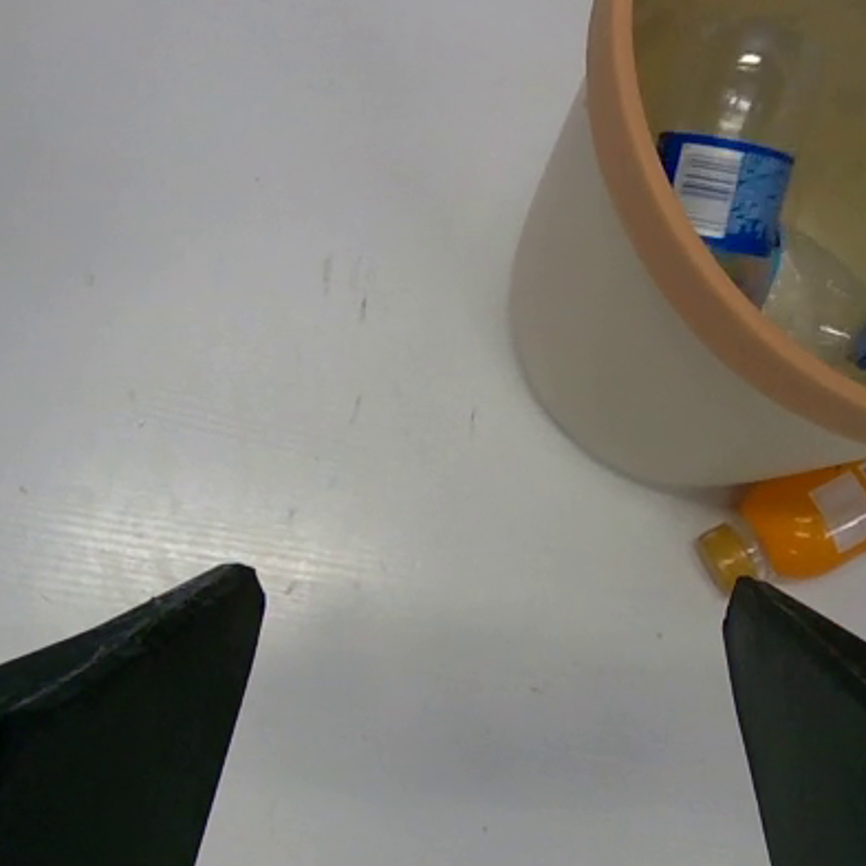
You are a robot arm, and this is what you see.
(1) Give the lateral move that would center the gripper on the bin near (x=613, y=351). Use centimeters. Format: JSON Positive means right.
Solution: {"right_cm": 3.9}
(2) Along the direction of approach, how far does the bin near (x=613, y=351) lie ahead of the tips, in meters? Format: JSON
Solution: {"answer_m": 0.177}
